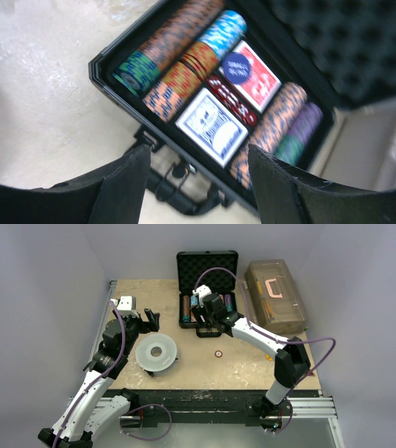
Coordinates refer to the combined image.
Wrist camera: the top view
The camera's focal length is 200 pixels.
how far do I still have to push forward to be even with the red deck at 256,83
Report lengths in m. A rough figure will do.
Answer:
0.16 metres forward.
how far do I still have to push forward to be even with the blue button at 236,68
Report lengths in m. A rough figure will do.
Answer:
0.17 metres forward.
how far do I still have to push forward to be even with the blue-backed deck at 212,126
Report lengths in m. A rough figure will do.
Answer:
0.10 metres forward.
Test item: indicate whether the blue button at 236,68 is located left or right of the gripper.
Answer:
Right, that's it.
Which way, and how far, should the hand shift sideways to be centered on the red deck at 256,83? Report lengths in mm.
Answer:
Just about 85 millimetres to the right.
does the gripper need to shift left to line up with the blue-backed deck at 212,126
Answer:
no
